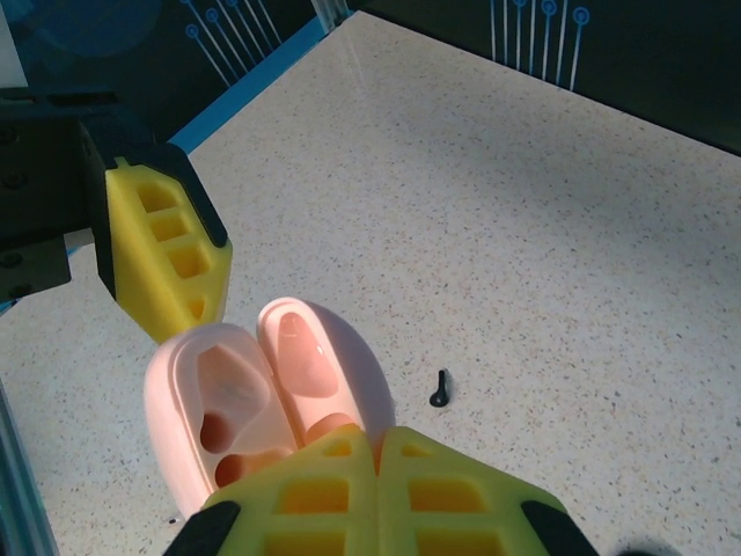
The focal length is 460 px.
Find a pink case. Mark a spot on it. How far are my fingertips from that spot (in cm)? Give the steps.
Where the fingertips would meet: at (378, 451), depth ~ 9.3 cm
Pink case: at (235, 400), depth ~ 9.0 cm
Ahead = object depth - fingertip depth = 9.0 - 9.3 = -0.3 cm
Right of the fingertips ~ -2.8 cm
Down from the fingertips ~ -1.1 cm
Straight-line distance = sqrt(ahead**2 + right**2 + down**2) = sqrt((-0.3)**2 + (-2.8)**2 + (-1.1)**2) = 3.0 cm
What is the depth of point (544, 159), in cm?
47.3
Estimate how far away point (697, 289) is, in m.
0.37
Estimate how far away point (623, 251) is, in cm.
40.3
